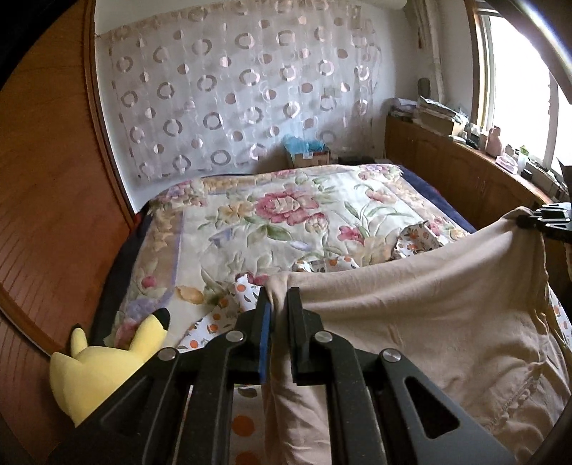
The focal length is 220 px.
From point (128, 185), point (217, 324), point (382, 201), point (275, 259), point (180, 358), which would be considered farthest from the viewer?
point (128, 185)

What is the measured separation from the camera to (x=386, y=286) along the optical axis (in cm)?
16.3

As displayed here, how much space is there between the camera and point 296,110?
151.8 centimetres

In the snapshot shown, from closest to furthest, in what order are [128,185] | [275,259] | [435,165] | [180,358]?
[180,358] → [275,259] → [435,165] → [128,185]

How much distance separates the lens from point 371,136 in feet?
5.687

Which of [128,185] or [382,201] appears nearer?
[382,201]

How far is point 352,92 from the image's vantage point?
1.452 m

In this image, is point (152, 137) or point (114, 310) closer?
point (114, 310)

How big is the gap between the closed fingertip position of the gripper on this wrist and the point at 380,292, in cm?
8.4

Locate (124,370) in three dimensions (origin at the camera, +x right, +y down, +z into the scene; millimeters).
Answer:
(-249, 207, 240)

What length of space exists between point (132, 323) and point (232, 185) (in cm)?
79.6

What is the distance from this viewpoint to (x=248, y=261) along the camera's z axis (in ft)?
2.123

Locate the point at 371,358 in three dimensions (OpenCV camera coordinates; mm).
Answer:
(33, 43, 67)

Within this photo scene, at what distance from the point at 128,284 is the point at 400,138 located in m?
2.116

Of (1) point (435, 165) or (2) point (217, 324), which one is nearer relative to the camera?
(2) point (217, 324)

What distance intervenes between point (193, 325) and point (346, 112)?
6.046 feet

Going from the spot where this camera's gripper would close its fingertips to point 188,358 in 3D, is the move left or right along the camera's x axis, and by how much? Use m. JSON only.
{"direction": "left", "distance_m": 0.033}

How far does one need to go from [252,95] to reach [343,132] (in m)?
0.812

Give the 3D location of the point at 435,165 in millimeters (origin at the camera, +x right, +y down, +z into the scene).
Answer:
(1168, -567, 1296)

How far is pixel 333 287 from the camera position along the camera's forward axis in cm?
16.0

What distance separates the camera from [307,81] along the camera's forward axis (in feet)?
4.483

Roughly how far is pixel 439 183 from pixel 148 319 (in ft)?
6.015

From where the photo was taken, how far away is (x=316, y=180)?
104.6 centimetres

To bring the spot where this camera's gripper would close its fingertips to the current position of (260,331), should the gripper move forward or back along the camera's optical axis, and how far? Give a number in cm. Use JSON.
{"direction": "back", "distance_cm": 5.1}

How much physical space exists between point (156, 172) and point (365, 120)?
71.76 inches

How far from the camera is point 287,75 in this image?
1318mm

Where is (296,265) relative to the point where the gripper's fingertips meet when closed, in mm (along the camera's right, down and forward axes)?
(43, 33, 478)
